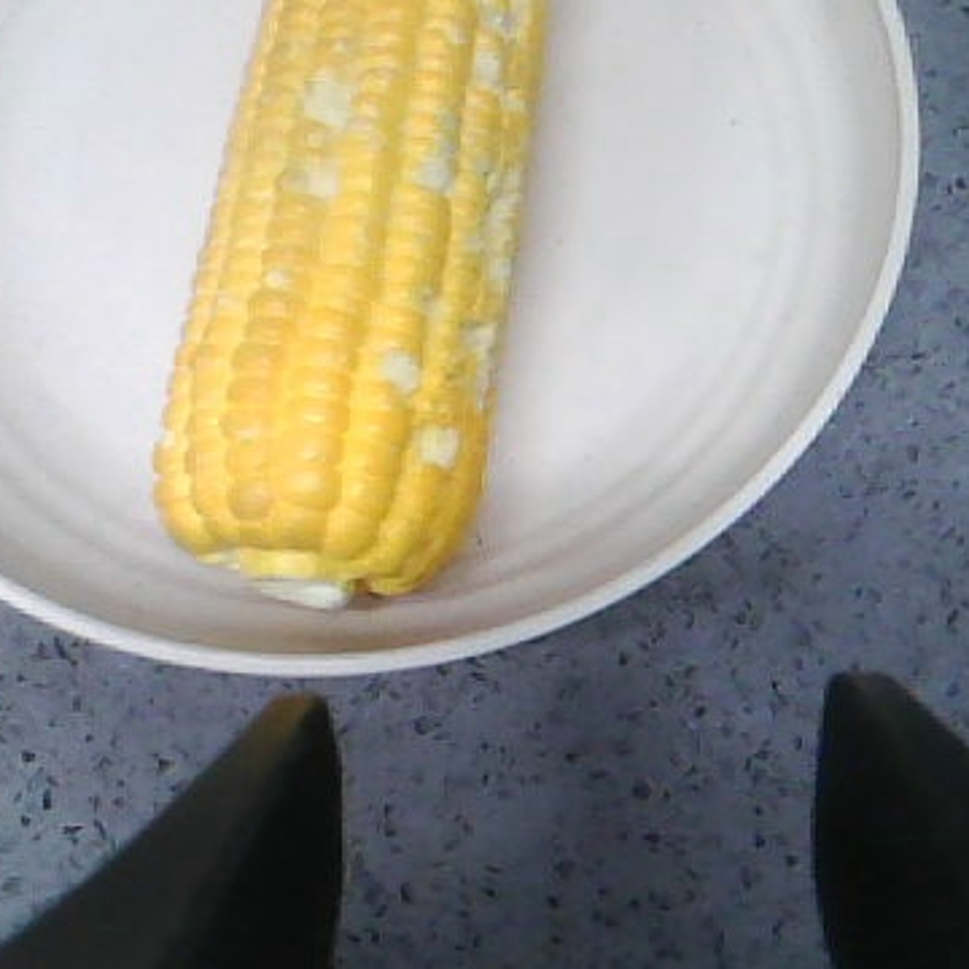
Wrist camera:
The yellow corn cob at (321, 453), as compared with the white plate at (4, 92), is found further to the right in the image.
Looking at the image, the white plate at (4, 92) is positioned relative to the yellow corn cob at (321, 453) in this vertical direction: up.
